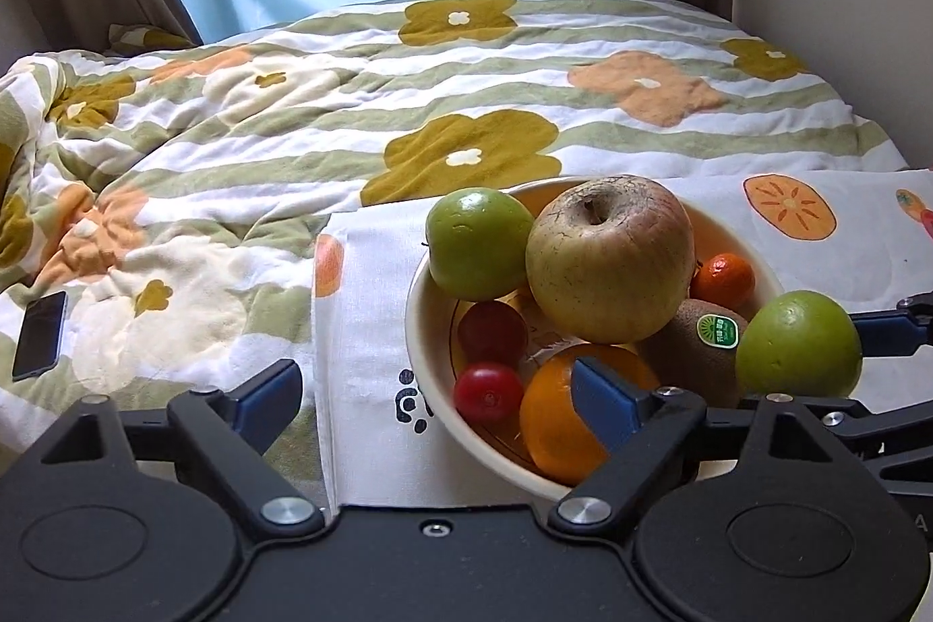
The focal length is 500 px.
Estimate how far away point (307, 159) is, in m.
0.726
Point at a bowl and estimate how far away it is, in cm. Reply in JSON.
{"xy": [431, 315], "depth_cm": 23.7}
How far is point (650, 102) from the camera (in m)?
0.765
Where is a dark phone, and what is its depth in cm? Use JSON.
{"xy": [42, 327], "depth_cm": 51.0}
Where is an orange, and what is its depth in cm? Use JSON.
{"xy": [559, 440], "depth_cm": 17.3}
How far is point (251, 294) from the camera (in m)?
0.542
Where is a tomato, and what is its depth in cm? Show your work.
Pixel: (487, 394)
Edge pixels: (488, 361), (488, 423)
Apparent size = 423 − 361 = 62 px
Actual size ≈ 2.6 cm
Distance = focal length × actual size ÷ apparent size = 500 × 2.6 ÷ 62 = 21.0 cm
